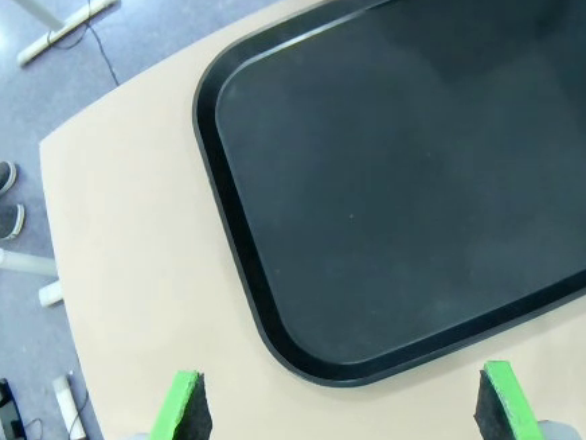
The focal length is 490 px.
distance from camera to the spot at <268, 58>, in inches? 14.3 inches.
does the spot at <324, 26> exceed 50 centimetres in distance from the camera No.
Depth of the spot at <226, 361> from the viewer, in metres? 0.328 metres.
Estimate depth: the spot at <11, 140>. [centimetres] 166.8 centimetres.
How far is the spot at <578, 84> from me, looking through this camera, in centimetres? 29.4 centimetres.
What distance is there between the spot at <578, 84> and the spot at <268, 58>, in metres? 0.232 metres.
